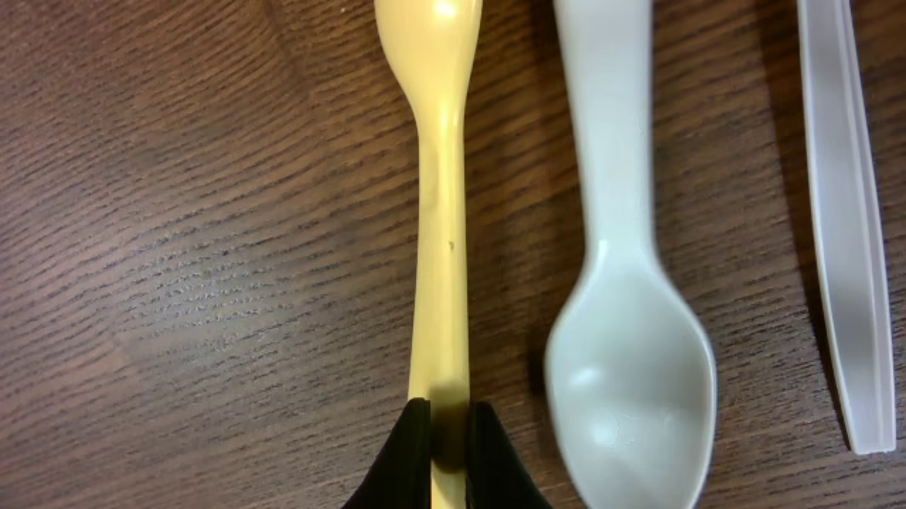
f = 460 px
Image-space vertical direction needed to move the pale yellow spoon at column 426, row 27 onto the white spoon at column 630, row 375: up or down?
Down.

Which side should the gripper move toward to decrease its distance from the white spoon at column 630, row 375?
Right.

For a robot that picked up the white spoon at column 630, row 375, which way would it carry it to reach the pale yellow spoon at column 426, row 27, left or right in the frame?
Left.

